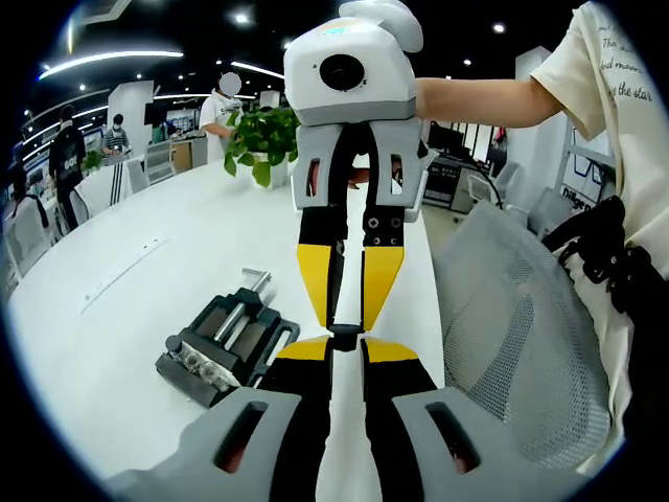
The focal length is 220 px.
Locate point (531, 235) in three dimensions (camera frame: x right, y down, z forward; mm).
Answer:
(273, -9, 232)

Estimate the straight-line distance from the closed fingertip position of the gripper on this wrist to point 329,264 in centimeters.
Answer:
4.8

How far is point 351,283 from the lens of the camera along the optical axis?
0.35 meters

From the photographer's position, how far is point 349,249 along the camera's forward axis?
434 millimetres

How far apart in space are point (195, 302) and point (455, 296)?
0.40m

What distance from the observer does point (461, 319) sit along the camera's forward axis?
0.28 metres

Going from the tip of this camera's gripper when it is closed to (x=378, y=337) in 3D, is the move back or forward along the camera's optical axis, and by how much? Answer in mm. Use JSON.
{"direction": "forward", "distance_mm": 144}

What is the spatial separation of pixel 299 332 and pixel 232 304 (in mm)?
92

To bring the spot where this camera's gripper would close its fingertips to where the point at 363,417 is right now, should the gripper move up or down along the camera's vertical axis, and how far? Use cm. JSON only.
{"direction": "down", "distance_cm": 11.4}

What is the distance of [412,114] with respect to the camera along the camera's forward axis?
11.6 cm

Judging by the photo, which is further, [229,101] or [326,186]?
[229,101]

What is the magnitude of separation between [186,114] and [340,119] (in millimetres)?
6375

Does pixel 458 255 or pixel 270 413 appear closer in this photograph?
pixel 270 413

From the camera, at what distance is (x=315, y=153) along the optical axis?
0.13 metres

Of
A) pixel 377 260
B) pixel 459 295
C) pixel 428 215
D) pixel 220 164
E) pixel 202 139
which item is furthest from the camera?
pixel 202 139

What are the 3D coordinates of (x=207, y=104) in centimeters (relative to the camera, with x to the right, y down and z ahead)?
(-95.7, -98.1, 112.1)

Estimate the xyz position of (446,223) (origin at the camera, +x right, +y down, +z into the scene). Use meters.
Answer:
(1.231, -0.225, 2.396)

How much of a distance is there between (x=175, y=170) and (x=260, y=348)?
3.25m

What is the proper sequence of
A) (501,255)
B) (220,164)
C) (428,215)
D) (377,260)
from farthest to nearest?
(428,215) → (220,164) → (501,255) → (377,260)

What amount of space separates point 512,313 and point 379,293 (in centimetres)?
22.9

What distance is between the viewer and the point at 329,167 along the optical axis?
0.13 m

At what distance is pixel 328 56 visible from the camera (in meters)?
0.08

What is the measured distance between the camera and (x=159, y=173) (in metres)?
2.02

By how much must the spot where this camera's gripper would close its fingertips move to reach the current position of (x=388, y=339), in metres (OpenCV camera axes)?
(0.055, 0.064, 0.142)

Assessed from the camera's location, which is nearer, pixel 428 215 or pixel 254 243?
pixel 254 243

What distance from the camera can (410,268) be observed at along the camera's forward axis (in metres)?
0.40

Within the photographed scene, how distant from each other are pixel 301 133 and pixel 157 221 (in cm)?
60.0
